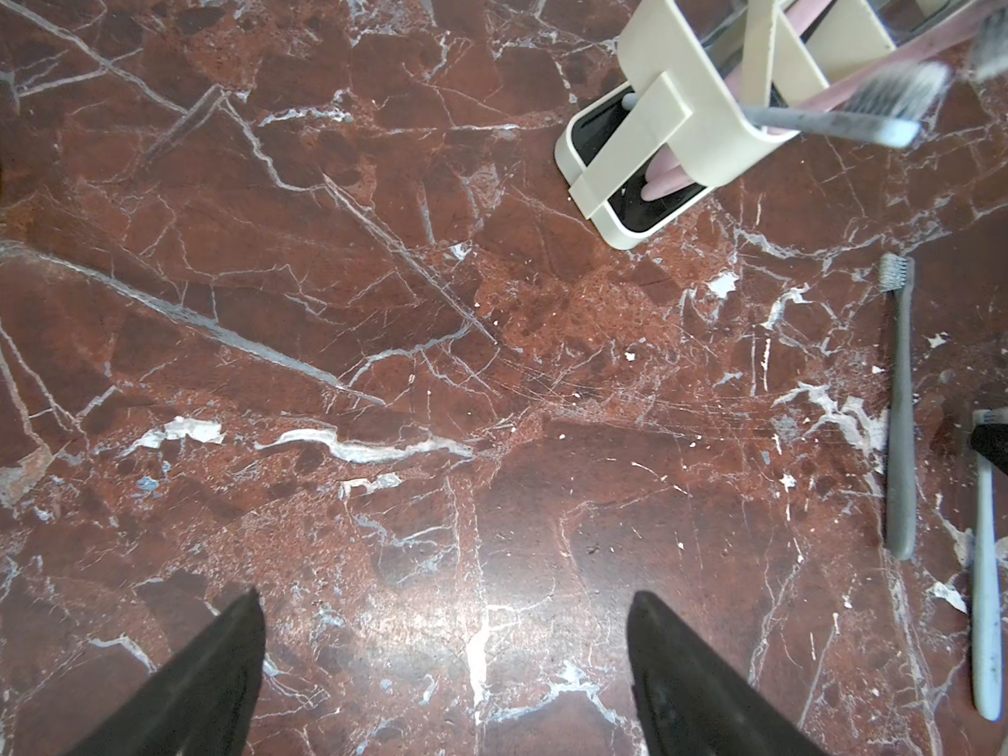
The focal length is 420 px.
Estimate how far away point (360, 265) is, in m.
0.256
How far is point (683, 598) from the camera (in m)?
0.262
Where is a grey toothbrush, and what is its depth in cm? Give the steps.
Position in the image: (894, 266)
Opposite edges: (897, 255), (898, 559)
Size in the image = sqrt((898 - 897)^2 + (559 - 255)^2) = 304 px
Actual size: about 18.4 cm
Depth = focal length * actual size / size in the image = 420 * 18.4 / 304 = 25.4 cm
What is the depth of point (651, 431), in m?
0.266
